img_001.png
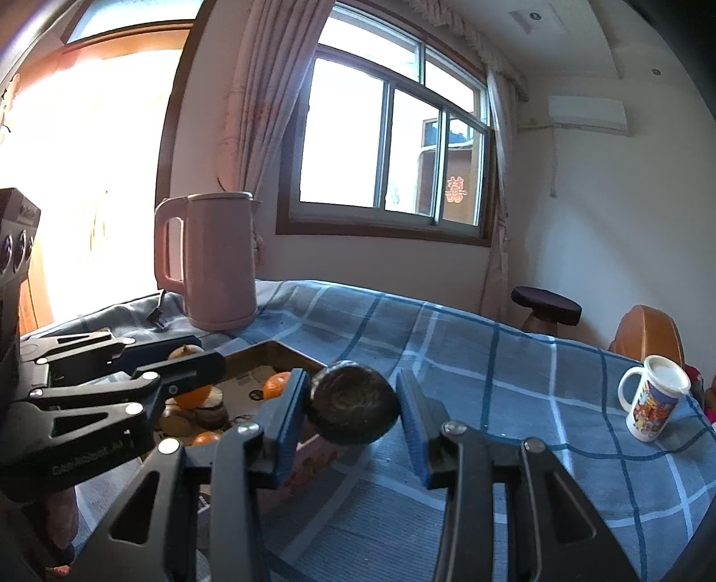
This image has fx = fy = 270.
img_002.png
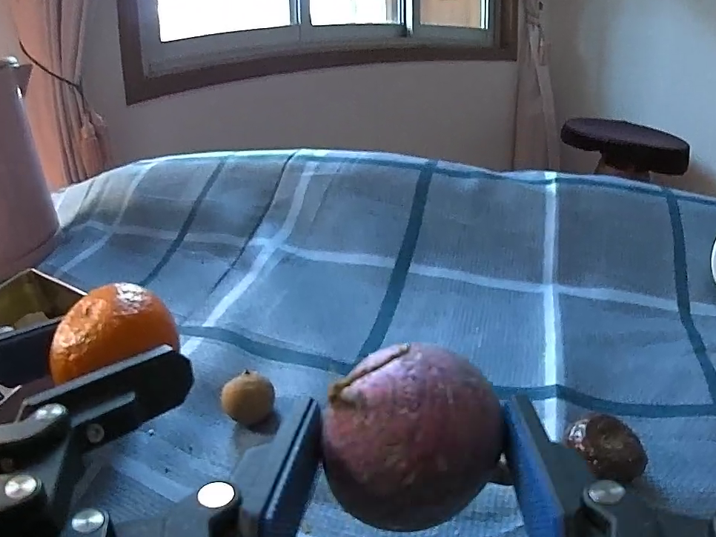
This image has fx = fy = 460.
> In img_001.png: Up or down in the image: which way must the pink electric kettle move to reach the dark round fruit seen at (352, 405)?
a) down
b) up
a
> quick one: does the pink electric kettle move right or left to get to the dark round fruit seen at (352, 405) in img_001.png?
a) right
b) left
a
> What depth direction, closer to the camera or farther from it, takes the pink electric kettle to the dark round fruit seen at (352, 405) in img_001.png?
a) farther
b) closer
b
